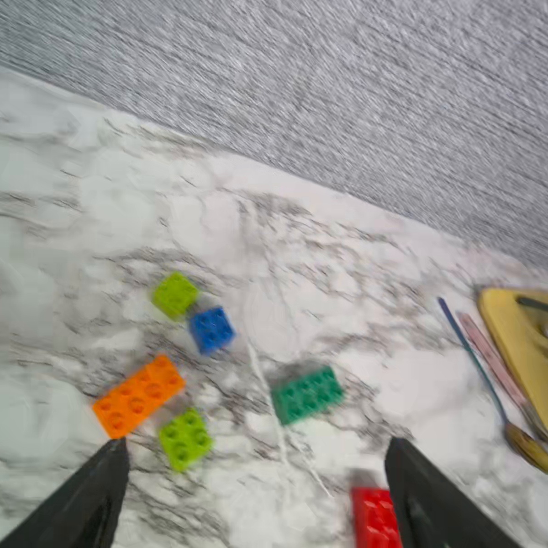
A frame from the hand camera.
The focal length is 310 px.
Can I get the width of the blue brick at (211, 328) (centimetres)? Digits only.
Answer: 3.3
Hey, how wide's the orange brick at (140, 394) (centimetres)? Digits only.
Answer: 3.1
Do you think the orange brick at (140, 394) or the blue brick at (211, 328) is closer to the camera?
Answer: orange brick
